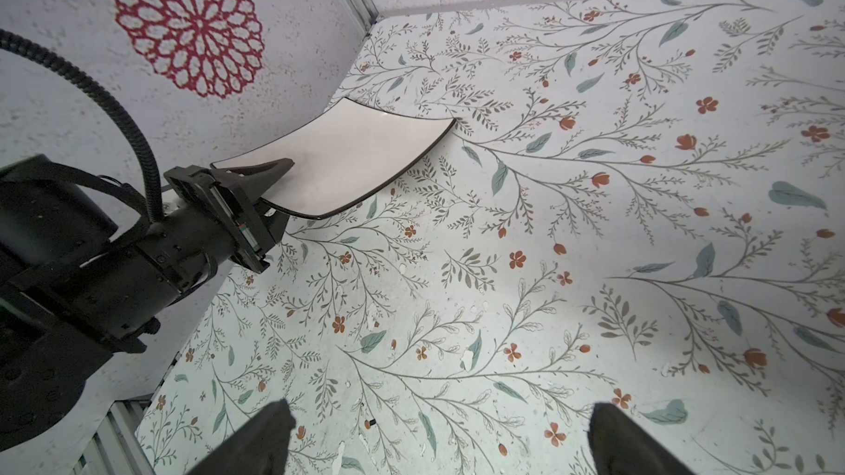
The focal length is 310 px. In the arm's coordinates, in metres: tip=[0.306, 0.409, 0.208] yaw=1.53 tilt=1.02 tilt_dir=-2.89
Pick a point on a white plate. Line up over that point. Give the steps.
White plate: pixel (347, 161)
Spot straight below the gripper: (539, 419)
Offset right in the picture ≈ -0.168 m
Offset up in the picture ≈ 0.250 m
Picture right, in the arm's axes = (cos(yaw), sin(yaw)) = (cos(1.53), sin(1.53)) = (0.041, 0.999)
Picture up, in the arm's axes = (-sin(yaw), cos(yaw)) = (-0.999, 0.041)
Move = offset right × picture right + offset up × picture up = -0.168 × (0.041, 0.999) + 0.250 × (-0.999, 0.041) = (-0.257, -0.158) m
Goal = tip + move = (0.306, 0.409) + (-0.257, -0.158) = (0.049, 0.251) m
Length of the move = √((-0.257)² + (-0.158)²) = 0.302 m
Lined up before the move (within 0.02 m)? 0.302 ≥ 0.02, so no
